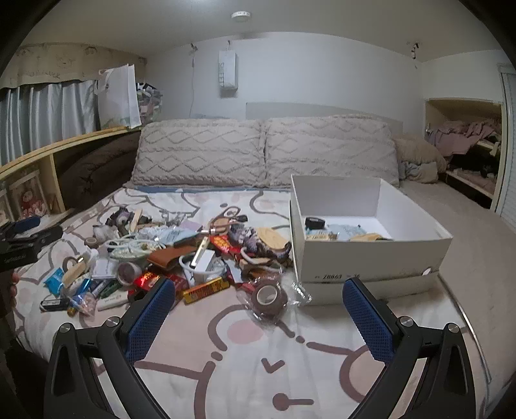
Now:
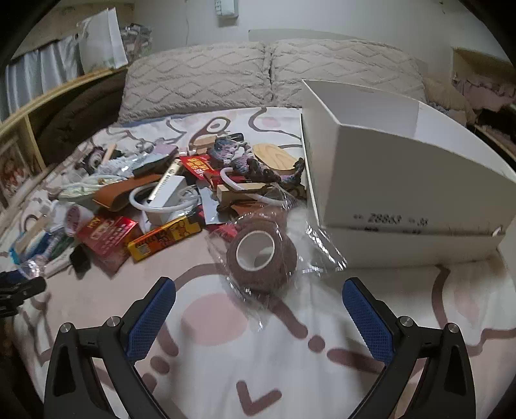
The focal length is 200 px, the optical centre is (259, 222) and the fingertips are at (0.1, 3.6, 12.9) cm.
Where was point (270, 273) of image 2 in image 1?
[275, 305]
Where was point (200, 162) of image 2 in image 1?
[222, 241]
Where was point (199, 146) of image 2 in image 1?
[217, 226]
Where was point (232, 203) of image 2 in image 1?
[250, 271]
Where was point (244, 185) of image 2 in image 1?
[256, 260]
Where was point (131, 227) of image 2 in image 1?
[181, 282]
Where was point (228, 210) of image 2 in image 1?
[247, 275]
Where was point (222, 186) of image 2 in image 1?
[243, 260]
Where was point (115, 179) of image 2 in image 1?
[154, 244]
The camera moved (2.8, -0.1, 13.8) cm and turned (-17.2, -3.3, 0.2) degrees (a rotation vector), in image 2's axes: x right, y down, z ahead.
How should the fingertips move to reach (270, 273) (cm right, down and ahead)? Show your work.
Same point in image 1: (275, 305)
Lens distortion: too large to triangulate
Estimated depth ≈ 12.0 cm
Right of the camera = (x - centre x) * depth / focal length = (270 - 259) * 12.0 / 200 = 0.7 cm
Down from the camera = (y - centre y) * depth / focal length = (273 - 222) * 12.0 / 200 = 3.1 cm
From the fingertips = (right, down, depth) - fingertips = (0.7, 3.1, 12.0) - (0.1, 3.6, 12.9) = (0.6, -0.5, -0.9) cm
Between the fingers? yes
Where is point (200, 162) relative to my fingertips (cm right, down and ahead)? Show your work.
Same point in image 1: (222, 241)
Lens distortion: too large to triangulate
Estimated depth ≈ 24.4 cm
Right of the camera ≈ -7.8 cm
Down from the camera ≈ -7.7 cm
From the fingertips = (right, down, depth) - fingertips = (-7.8, -7.7, 24.4) - (0.1, 3.6, 12.9) = (-7.9, -11.3, 11.5) cm
Between the fingers? no
